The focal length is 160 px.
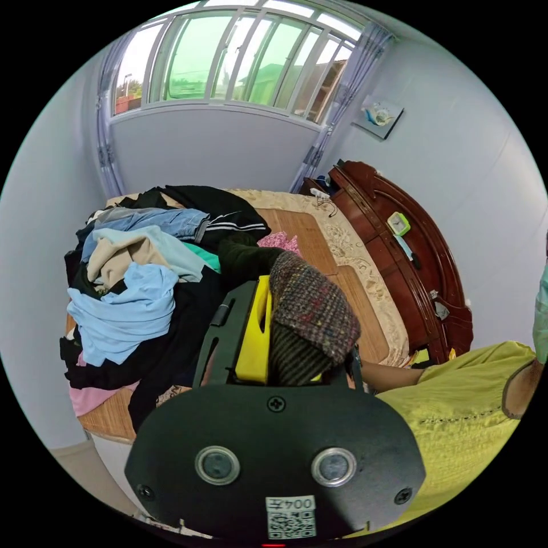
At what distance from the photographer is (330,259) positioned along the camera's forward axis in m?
1.151

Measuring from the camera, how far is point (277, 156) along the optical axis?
165.4 cm

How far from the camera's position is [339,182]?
4.980ft

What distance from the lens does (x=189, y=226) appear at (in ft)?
1.889

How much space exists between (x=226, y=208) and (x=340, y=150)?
1768mm

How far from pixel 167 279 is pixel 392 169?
1.904 m

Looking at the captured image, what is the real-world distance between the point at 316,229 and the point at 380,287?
2.390ft

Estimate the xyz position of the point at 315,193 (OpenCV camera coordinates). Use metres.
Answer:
(0.446, -0.944, 1.606)

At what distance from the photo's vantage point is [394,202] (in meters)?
1.101

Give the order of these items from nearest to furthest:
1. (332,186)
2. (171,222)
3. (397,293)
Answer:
(171,222), (397,293), (332,186)

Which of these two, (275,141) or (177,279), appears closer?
(177,279)

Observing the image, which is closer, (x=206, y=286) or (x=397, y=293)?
(x=206, y=286)

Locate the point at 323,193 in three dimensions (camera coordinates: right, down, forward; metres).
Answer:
(0.527, -0.930, 1.569)

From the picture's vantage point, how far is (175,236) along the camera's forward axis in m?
0.553

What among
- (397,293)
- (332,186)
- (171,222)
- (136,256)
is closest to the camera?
(136,256)

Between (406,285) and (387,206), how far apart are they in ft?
2.375

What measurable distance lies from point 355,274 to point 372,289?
18.5cm

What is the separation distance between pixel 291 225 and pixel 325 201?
0.690m

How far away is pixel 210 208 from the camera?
0.909 m

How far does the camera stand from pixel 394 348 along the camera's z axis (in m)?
0.922

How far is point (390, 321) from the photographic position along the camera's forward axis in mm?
1038

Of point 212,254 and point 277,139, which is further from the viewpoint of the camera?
point 277,139

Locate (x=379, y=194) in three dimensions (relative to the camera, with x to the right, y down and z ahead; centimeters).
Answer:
(99.6, -80.9, 122.2)
